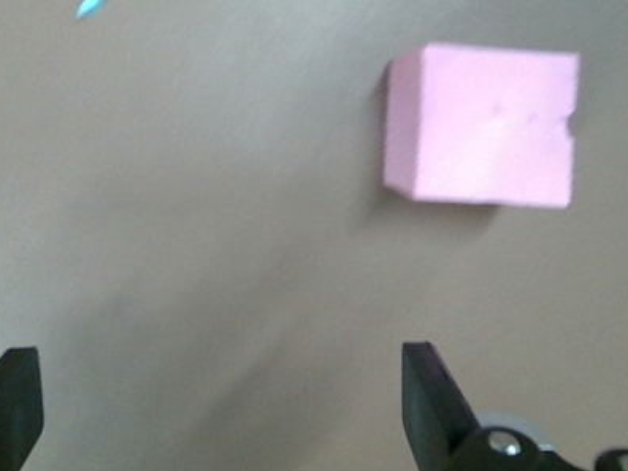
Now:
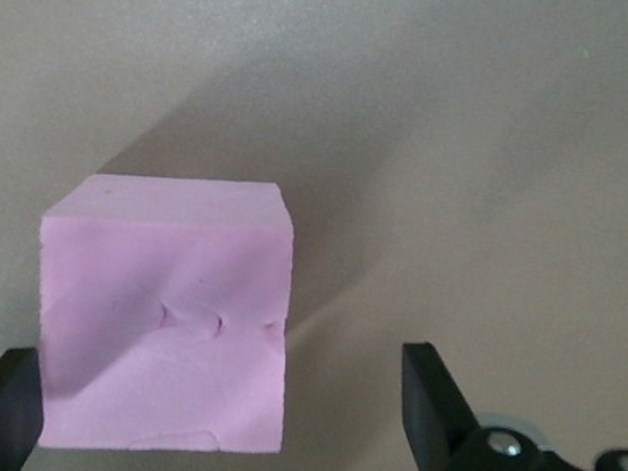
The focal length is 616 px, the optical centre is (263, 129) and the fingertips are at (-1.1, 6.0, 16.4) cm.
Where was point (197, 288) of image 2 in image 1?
[518, 93]
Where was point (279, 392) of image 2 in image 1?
[569, 163]
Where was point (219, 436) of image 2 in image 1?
[529, 190]
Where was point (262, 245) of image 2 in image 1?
[558, 67]
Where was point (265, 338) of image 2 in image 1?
[562, 126]
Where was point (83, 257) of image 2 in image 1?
[448, 72]
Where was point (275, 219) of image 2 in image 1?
[567, 55]
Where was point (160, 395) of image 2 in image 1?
[493, 159]
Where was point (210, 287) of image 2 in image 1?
[526, 93]
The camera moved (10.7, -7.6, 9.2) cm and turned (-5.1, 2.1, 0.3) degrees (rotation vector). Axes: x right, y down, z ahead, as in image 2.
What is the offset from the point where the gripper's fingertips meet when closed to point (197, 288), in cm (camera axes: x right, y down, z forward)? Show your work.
Same point in image 1: (518, 93)
Lens distortion: small
Without the rotation = (518, 93) rotated by (5.1, -2.1, -0.3) degrees = (494, 37)
Shift in x = 494 − 197 = 297 px
Pixels from centre = 494 − 263 = 231 px
Depth = (focal length × move right − pixels from centre × move ahead) ÷ shift = (616 × 10.7 − 231 × 9.2) ÷ 297 = (6591.2 − 2125.2) ÷ 297 = 4466 ÷ 297 = 15.0 cm
Right of the camera = (x − centre x) × depth ÷ focal length = (197 − 263) × 15.0 ÷ 616 = -1.6 cm
Down from the camera = (y − centre y) × depth ÷ focal length = (288 − 129) × 15.0 ÷ 616 = 3.9 cm
Offset = (right, down, depth) − fingertips = (-1.6, 3.9, 15.0) − (-1.1, 6.0, 16.4) = (-0.5, -2.1, -1.4) cm
Between the fingers? no
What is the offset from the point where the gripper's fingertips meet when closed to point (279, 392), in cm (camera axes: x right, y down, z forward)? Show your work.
Same point in image 1: (569, 163)
Lens distortion: small
Without the rotation = (569, 163) rotated by (5.1, -2.1, -0.3) degrees = (541, 106)
Shift in y = 106 − 392 = -286 px
Pixels from centre = 106 − 129 = -23 px
Depth = (focal length × move down − pixels from centre × move ahead) ÷ shift = (616 × (-7.6) − (-23) × 9.2) ÷ (-286) = (-4681.6 − (-211.6)) ÷ (-286) = -4470 ÷ (-286) = 15.6 cm
Right of the camera = (x − centre x) × depth ÷ focal length = (279 − 263) × 15.6 ÷ 616 = 0.4 cm
Down from the camera = (y − centre y) × depth ÷ focal length = (392 − 129) × 15.6 ÷ 616 = 6.7 cm
Offset = (right, down, depth) − fingertips = (0.4, 6.7, 15.6) − (-1.1, 6.0, 16.4) = (1.5, 0.7, -0.8) cm
Between the fingers? yes
